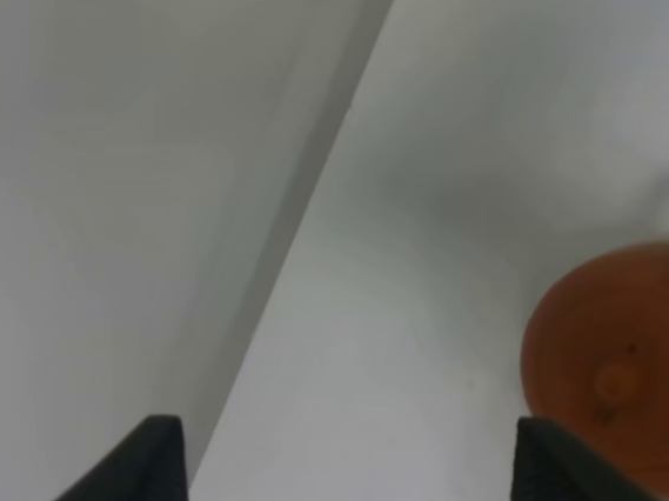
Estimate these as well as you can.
Is the separation between the spot at (x=435, y=278) and the camera under 0.5 m?

Yes

What's the camera-distance offset of the spot at (x=188, y=387) beyond the spot at (x=392, y=288) in m?

0.100

Find the distance between the spot at (x=26, y=169) and the camera. Give it in m.

0.441

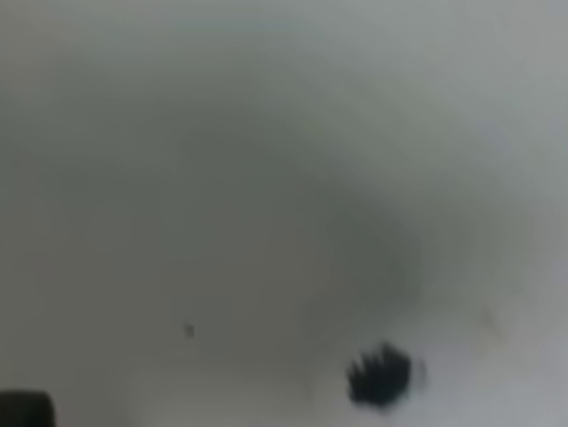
Is the separation between the spot at (x=453, y=163) and the camera under 0.3 m?

Yes

Find the distance between the spot at (x=343, y=171) and the camera. Give it in m.

0.172

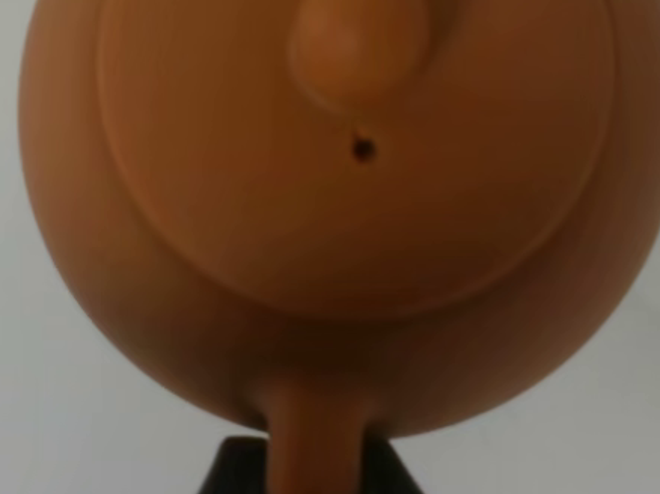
Is the separation between the spot at (x=317, y=335) and the camera under 0.04 m?

No

Find the distance between the spot at (x=513, y=119) and the camera. Give it in m.

0.097

